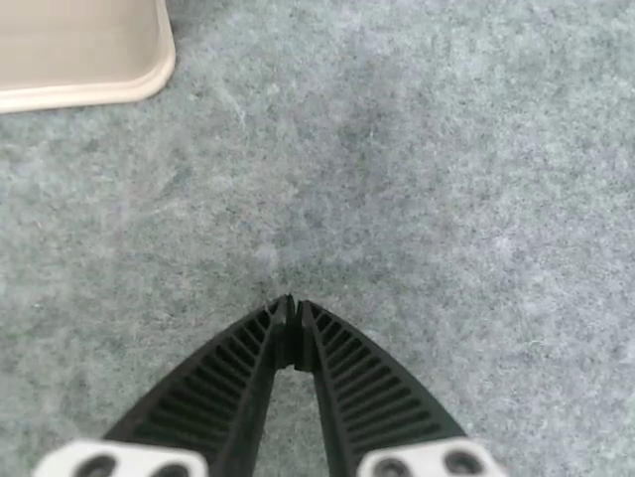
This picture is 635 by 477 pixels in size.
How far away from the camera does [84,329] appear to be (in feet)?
0.43

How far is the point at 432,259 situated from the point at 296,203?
5.1cm

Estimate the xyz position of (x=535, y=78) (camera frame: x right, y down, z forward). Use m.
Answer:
(0.090, -0.062, 0.182)

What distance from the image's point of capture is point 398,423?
8.2cm

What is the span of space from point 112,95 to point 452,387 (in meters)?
0.14

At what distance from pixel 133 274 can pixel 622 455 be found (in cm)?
17.5

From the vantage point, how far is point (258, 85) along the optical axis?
15.8 cm

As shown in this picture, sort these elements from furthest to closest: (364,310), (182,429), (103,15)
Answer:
(364,310), (103,15), (182,429)

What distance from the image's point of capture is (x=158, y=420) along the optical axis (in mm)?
81

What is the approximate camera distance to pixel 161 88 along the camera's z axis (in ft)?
0.50

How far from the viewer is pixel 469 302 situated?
15.6cm

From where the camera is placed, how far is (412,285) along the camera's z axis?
6.05 inches

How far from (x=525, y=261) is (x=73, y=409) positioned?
154mm

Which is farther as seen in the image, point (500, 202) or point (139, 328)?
point (500, 202)

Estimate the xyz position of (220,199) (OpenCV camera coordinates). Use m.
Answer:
(-0.030, -0.011, 0.147)

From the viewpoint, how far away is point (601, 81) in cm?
18.9

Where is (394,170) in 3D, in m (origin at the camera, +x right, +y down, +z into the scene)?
(0.029, -0.023, 0.162)

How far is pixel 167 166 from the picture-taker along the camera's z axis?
0.15 m

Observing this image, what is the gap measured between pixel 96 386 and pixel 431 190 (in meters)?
0.12

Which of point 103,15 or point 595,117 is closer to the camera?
point 103,15

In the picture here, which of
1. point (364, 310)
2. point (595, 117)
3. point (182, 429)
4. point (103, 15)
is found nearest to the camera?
point (182, 429)

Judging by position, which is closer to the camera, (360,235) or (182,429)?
(182,429)
